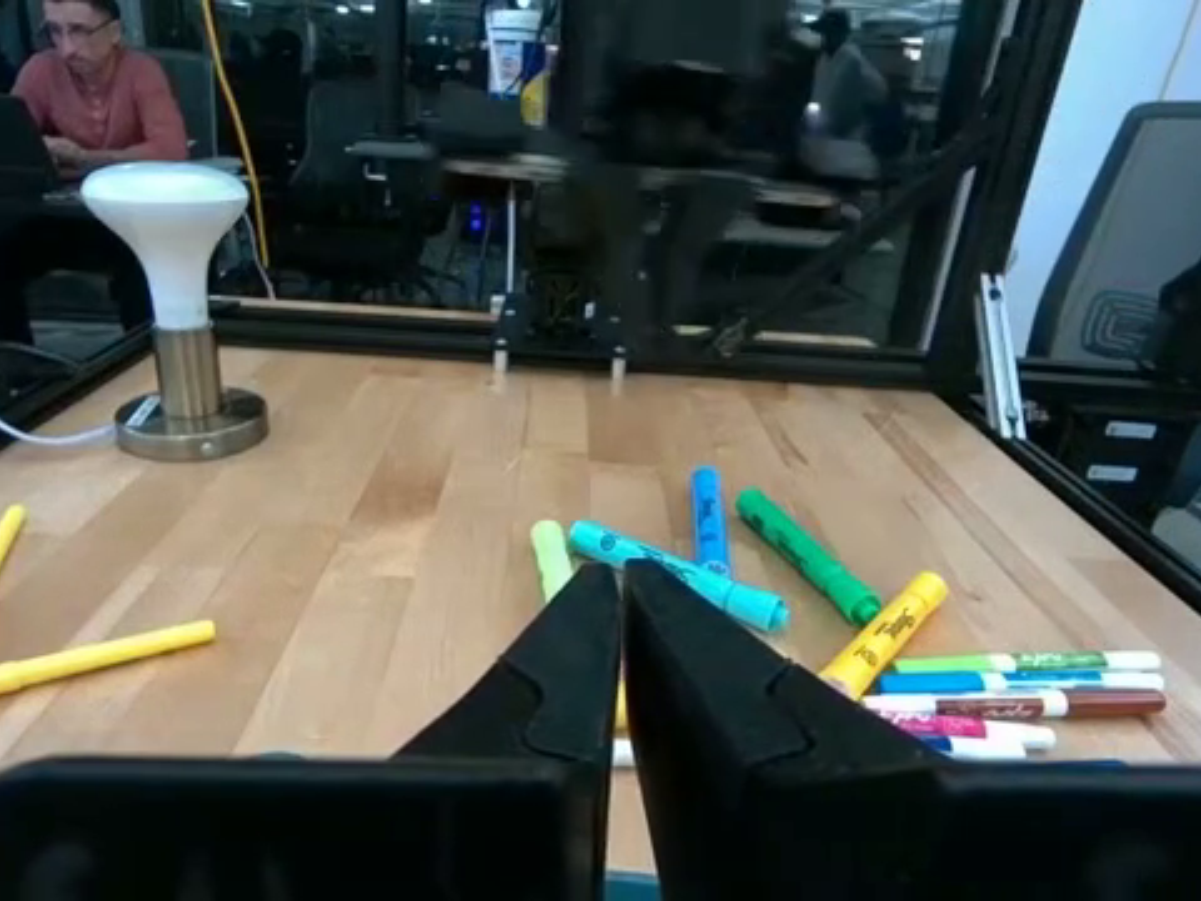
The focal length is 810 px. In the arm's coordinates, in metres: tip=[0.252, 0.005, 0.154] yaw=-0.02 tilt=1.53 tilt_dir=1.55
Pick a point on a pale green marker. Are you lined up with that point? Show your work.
Pale green marker: at (1127, 661)
Where the gripper would land if lowered straight down: below the picture
Error right in the picture ≈ 0.270 m
Error up in the picture ≈ 0.218 m
Picture right, in the arm's axes = (cos(yaw), sin(yaw)) = (cos(-0.02), sin(-0.02)) = (1.000, -0.020)
Picture up, in the arm's axes = (-sin(yaw), cos(yaw)) = (0.020, 1.000)
Move = error right × picture right + error up × picture up = 0.270 × (1.000, -0.020) + 0.218 × (0.020, 1.000) = (0.274, 0.213) m
Target = tip + move = (0.252, 0.005) + (0.274, 0.213) = (0.526, 0.218) m
Distance to move = √(0.274² + 0.213²) = 0.347 m
Lined up (within 0.02 m)? 0.347 ≥ 0.02, so no
